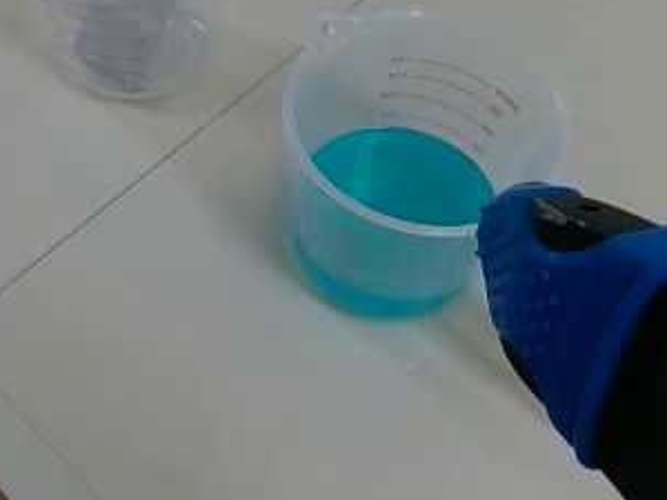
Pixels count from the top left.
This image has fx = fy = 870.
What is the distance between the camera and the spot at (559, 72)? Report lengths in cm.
That's 41.8 centimetres.

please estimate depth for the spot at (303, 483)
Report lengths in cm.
31.0 centimetres or so.

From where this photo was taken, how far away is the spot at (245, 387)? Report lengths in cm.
Maybe 32.5 centimetres.

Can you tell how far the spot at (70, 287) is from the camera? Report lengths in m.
Estimated at 0.338 metres.

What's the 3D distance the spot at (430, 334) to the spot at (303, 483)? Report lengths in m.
Somewhere around 0.076 metres.

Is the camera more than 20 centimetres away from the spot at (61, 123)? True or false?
true

